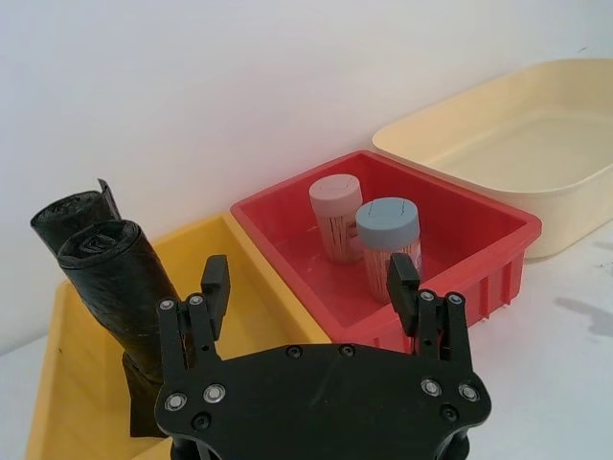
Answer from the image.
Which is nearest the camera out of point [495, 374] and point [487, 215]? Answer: point [495, 374]
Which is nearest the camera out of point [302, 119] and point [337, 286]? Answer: point [337, 286]
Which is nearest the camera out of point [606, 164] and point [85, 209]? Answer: point [85, 209]
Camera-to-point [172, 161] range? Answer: 16.3 inches
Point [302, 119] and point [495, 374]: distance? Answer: 13.6 inches
